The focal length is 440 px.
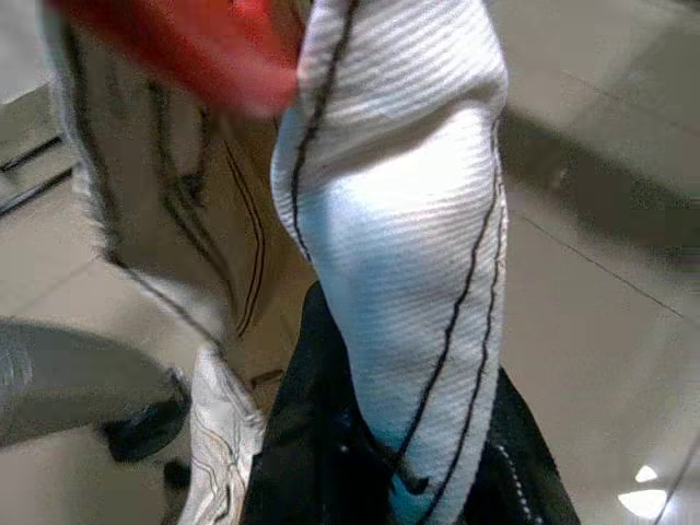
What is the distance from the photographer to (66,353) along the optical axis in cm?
37.3

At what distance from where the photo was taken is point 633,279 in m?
0.915

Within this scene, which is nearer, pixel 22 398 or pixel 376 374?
pixel 376 374

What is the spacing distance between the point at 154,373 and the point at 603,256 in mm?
915

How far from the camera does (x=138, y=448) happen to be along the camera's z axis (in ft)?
1.538

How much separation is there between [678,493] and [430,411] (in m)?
0.923

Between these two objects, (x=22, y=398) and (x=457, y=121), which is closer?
(x=457, y=121)

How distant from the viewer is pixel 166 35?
0.091m

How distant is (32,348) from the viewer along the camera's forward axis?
1.142ft

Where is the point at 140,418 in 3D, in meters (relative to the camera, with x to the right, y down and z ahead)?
(-0.221, 0.168, 0.463)

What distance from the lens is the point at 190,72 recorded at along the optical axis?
8.3 cm

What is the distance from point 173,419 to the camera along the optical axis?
495 millimetres

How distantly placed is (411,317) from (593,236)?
1.065m

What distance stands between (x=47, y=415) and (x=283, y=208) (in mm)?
392

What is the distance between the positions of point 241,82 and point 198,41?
0.069 ft

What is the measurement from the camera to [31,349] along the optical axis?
13.64 inches

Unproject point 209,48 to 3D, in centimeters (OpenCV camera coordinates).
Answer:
(-2.6, -4.0, 8.1)

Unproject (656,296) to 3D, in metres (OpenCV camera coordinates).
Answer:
(0.648, 0.073, 0.894)

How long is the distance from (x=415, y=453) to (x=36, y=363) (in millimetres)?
387

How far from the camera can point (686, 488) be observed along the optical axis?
716mm
